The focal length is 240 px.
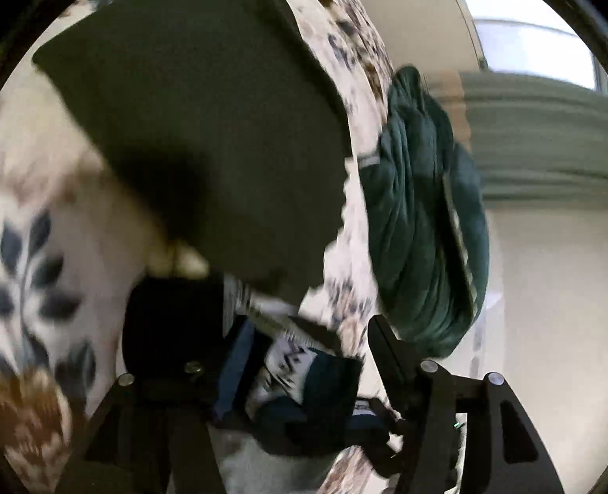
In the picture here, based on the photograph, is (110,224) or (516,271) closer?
(110,224)

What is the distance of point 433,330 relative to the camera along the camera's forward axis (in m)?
0.501

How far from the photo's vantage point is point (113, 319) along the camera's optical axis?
0.104 m

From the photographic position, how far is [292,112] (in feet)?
0.666

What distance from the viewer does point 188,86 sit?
0.384ft

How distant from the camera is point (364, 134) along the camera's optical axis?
42.4cm

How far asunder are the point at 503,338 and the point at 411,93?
1072 mm

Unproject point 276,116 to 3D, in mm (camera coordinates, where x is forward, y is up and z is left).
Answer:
(187, 112, 24)

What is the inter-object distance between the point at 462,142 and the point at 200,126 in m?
1.347

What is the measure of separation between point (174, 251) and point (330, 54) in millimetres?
430

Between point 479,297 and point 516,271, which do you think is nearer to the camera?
point 479,297

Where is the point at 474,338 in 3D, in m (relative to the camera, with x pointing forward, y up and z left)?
(0.813, -0.397, -0.743)

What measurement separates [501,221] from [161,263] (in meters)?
1.629

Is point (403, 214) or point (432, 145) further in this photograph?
point (432, 145)

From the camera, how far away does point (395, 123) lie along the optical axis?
521 millimetres

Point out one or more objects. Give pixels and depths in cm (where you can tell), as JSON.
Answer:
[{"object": "dark green bundled quilt", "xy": [425, 223], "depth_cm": 42.4}, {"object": "floral blanket", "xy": [27, 176]}, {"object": "striped knit sweater", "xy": [299, 366]}]

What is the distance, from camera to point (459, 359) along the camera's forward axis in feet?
2.564

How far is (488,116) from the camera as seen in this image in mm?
814
